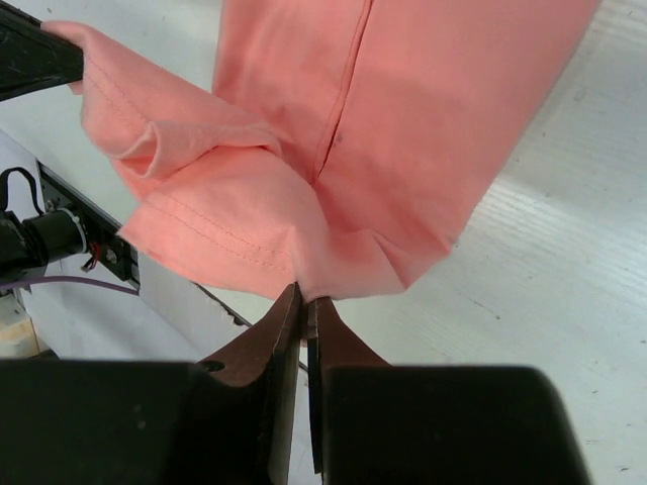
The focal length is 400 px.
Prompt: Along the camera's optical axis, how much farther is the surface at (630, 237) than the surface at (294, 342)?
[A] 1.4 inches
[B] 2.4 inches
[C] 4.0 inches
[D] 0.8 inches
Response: C

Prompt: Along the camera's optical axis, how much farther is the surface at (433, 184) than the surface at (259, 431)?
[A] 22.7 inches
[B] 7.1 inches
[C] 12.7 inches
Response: B

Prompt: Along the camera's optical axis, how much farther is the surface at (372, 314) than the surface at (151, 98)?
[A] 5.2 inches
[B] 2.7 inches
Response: A

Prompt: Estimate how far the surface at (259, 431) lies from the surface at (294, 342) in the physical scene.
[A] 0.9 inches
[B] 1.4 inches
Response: B

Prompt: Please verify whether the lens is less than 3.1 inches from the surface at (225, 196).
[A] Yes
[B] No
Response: B

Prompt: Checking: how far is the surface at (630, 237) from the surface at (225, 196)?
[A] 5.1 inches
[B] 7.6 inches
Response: B

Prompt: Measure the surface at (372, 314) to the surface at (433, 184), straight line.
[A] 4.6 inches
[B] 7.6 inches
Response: A

